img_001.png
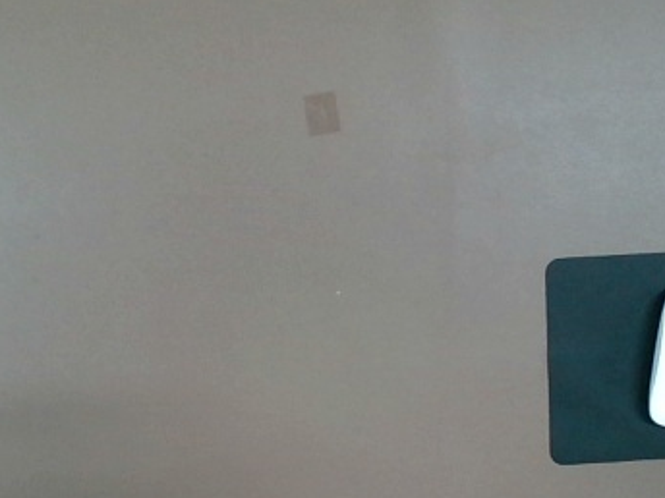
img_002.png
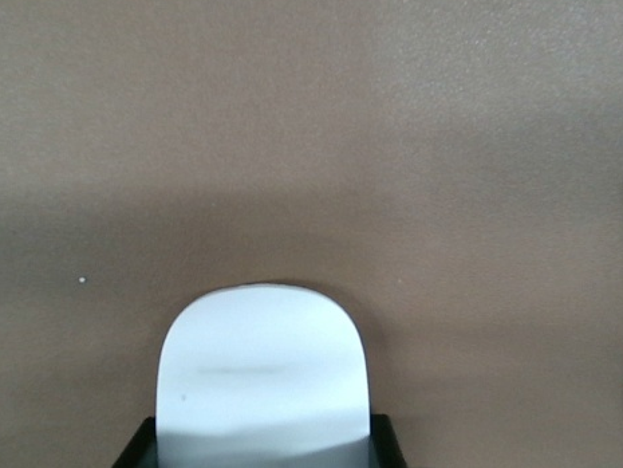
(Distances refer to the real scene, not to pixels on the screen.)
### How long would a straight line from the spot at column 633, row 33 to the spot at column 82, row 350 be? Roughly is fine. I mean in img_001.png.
roughly 48 cm

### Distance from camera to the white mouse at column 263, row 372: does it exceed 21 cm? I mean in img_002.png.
no

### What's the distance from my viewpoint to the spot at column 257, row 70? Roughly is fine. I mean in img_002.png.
roughly 14 cm

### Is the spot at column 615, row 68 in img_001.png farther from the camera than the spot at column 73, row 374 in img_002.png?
yes

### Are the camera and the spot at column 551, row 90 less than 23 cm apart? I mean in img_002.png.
yes

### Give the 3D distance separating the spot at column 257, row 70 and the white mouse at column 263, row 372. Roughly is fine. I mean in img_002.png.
roughly 8 cm

